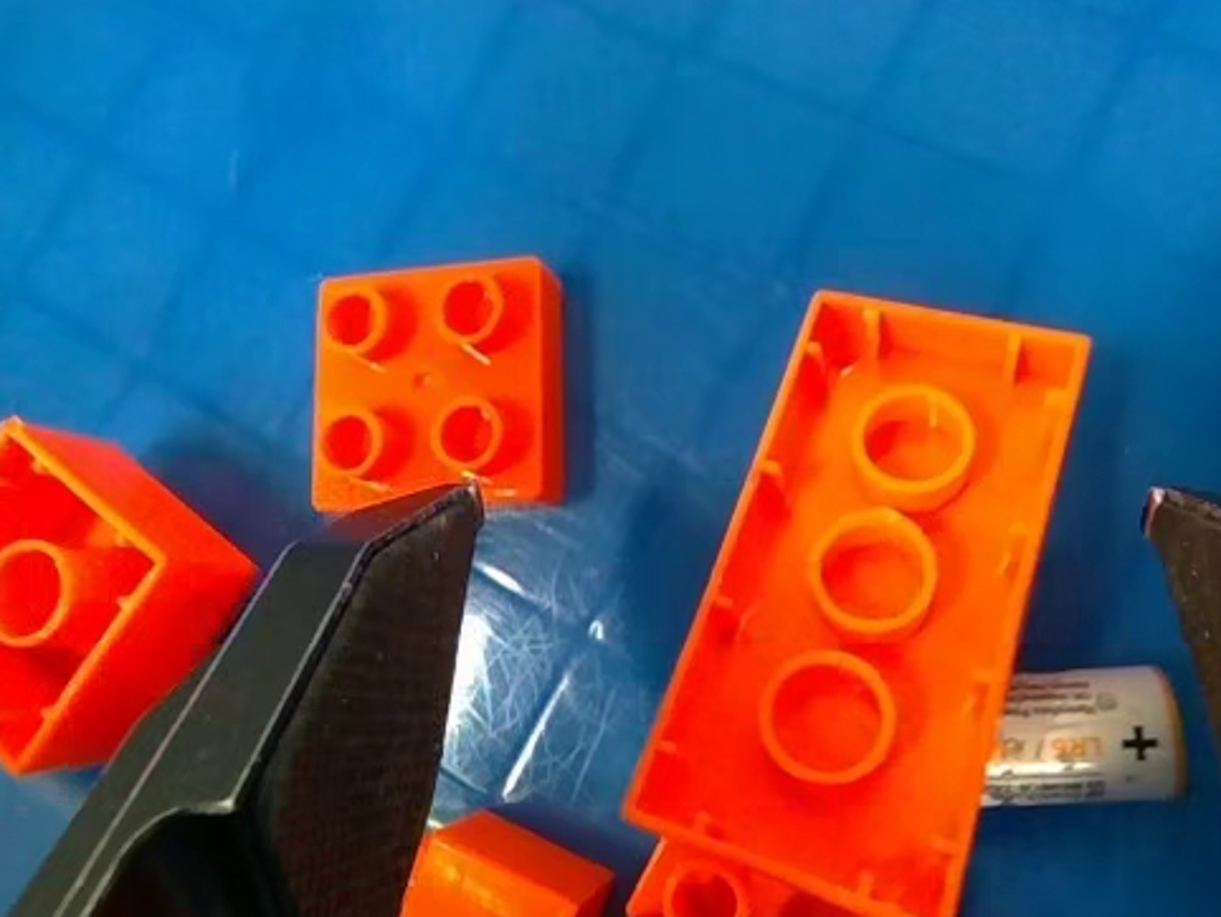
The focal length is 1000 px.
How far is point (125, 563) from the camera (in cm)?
12.7
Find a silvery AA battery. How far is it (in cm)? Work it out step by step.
Location: (1090, 733)
Endpoints: (1079, 672), (1085, 801)
Size in pixels = sqrt((1085 - 1079)^2 + (801 - 672)^2) = 129 px
Actual size: about 1.3 cm
Distance from the camera = focal length * actual size / size in pixels = 1000 * 1.3 / 129 = 10.1 cm
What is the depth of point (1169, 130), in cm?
13.1
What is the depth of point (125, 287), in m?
0.155
